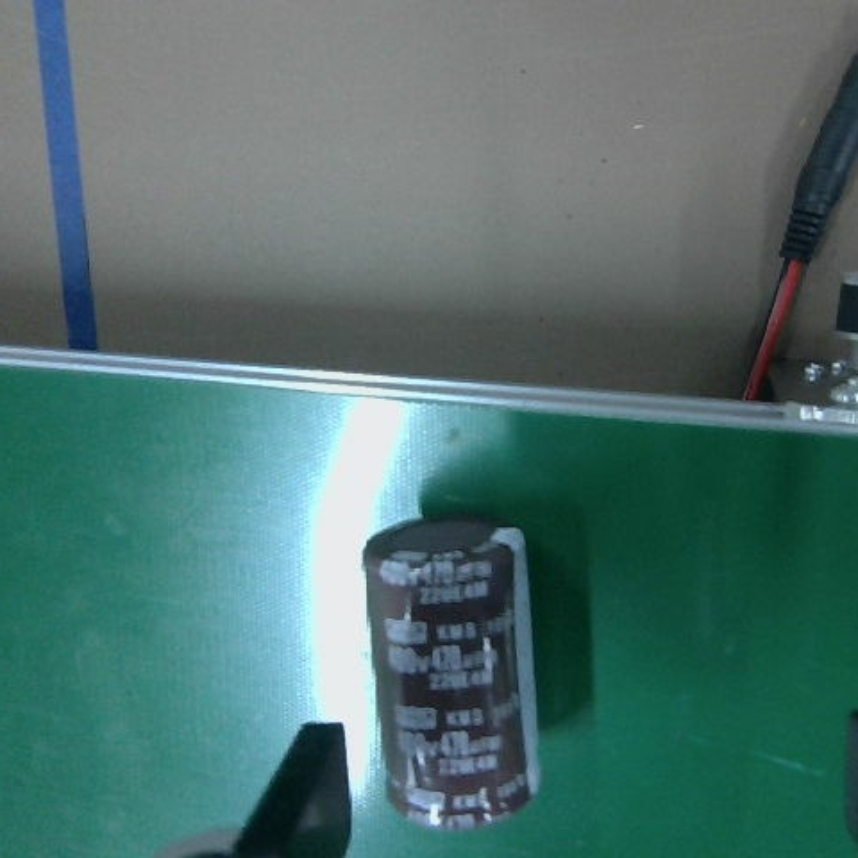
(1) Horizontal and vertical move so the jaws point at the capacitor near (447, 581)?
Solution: 2.7 centimeters left and 3.3 centimeters up.
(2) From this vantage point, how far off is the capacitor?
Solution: Looks like 14.8 centimeters.
